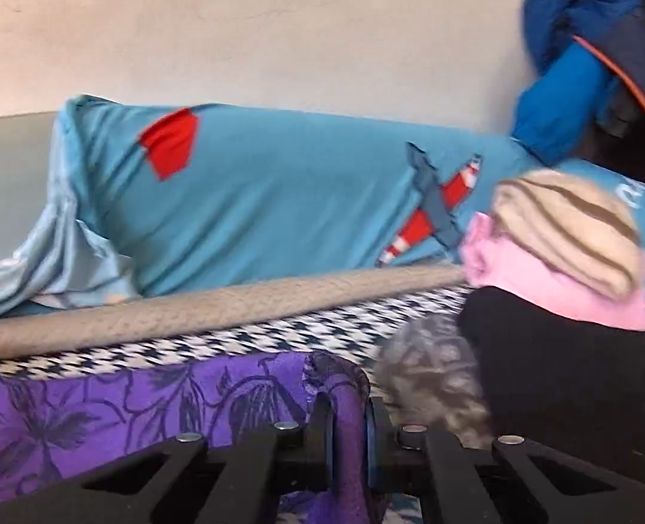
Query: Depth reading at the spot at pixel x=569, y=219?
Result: 0.429 m
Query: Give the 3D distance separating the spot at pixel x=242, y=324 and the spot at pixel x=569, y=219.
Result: 0.351 m
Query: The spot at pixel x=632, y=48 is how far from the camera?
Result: 0.420 m
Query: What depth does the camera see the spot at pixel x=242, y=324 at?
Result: 0.361 m
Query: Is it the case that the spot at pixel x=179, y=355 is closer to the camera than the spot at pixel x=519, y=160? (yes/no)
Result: yes
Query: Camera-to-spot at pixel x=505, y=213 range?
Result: 0.482 m
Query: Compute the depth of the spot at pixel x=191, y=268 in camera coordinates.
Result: 0.369 m
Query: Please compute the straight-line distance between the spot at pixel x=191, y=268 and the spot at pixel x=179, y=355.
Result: 0.088 m
